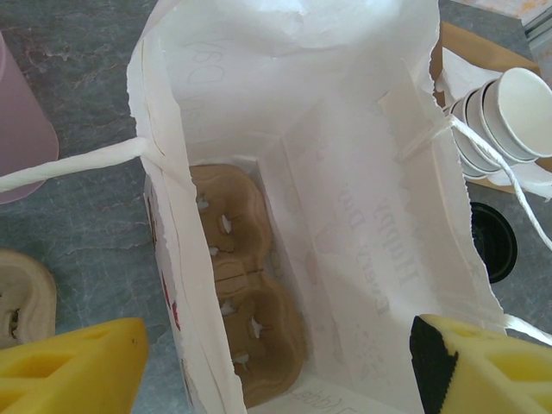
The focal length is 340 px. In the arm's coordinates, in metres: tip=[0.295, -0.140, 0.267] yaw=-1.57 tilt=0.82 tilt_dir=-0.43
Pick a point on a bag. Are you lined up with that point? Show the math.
Bag: at (311, 101)
Going straight down, the gripper lands at: (171, 314)
Error right in the picture ≈ 0.061 m
Error up in the picture ≈ 0.135 m
Picture right, in the arm's axes = (cos(yaw), sin(yaw)) = (cos(-1.57), sin(-1.57)) = (0.001, -1.000)
Picture up, in the arm's axes = (-sin(yaw), cos(yaw)) = (1.000, 0.001)
Move = error right × picture right + error up × picture up = 0.061 × (0.001, -1.000) + 0.135 × (1.000, 0.001) = (0.135, -0.061) m
Goal = tip + move = (0.295, -0.140) + (0.135, -0.061) = (0.430, -0.201) m
Length of the move = √(0.135² + (-0.061)²) = 0.148 m
Lined up (within 0.02 m)? 0.148 ≥ 0.02, so no
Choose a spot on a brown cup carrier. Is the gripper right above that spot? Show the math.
Brown cup carrier: at (263, 323)
Going straight down, the gripper lands at: (171, 314)
Error right in the picture ≈ 0.082 m
Error up in the picture ≈ -0.009 m
Picture right, in the arm's axes = (cos(yaw), sin(yaw)) = (cos(-1.57), sin(-1.57)) = (0.001, -1.000)
Picture up, in the arm's axes = (-sin(yaw), cos(yaw)) = (1.000, 0.001)
Move = error right × picture right + error up × picture up = 0.082 × (0.001, -1.000) + (-0.009) × (1.000, 0.001) = (-0.009, -0.082) m
Goal = tip + move = (0.295, -0.140) + (-0.009, -0.082) = (0.286, -0.222) m
Length of the move = √((-0.009)² + (-0.082)²) = 0.082 m
Lined up (within 0.02 m)? 0.082 ≥ 0.02, so no
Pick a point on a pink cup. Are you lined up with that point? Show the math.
Pink cup: at (29, 144)
Going straight down, the gripper lands at: (171, 314)
Error right in the picture ≈ -0.119 m
Error up in the picture ≈ 0.126 m
Picture right, in the arm's axes = (cos(yaw), sin(yaw)) = (cos(-1.57), sin(-1.57)) = (0.001, -1.000)
Picture up, in the arm's axes = (-sin(yaw), cos(yaw)) = (1.000, 0.001)
Move = error right × picture right + error up × picture up = -0.119 × (0.001, -1.000) + 0.126 × (1.000, 0.001) = (0.126, 0.119) m
Goal = tip + move = (0.295, -0.140) + (0.126, 0.119) = (0.421, -0.021) m
Length of the move = √(0.126² + 0.119²) = 0.173 m
Lined up (within 0.02 m)? 0.173 ≥ 0.02, so no
